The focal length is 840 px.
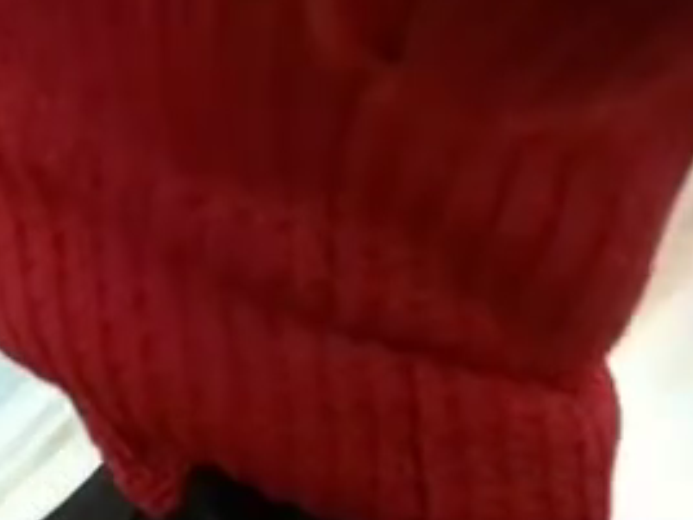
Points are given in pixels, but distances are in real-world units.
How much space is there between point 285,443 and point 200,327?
12mm

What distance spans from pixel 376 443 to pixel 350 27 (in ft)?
0.107

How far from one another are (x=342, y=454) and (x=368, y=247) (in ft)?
0.055

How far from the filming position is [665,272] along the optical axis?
304mm

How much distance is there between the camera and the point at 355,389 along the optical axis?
6.8 cm

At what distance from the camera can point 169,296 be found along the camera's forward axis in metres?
0.068

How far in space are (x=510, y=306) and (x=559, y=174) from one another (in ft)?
0.036

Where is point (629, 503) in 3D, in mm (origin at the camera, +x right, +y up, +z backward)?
(91, -80, -294)

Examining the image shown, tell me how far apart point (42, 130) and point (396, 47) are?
29mm

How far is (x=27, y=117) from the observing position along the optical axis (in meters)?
0.065

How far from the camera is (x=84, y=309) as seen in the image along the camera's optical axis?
2.70 inches

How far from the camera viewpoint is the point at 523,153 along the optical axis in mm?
67

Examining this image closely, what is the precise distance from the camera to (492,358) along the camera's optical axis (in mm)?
70

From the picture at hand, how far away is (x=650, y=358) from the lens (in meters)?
0.300

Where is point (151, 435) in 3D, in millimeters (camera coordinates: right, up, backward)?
(-17, -15, -72)

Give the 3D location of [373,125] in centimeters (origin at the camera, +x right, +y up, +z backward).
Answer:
(0.2, 1.0, -6.6)

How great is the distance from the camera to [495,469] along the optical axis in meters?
0.068
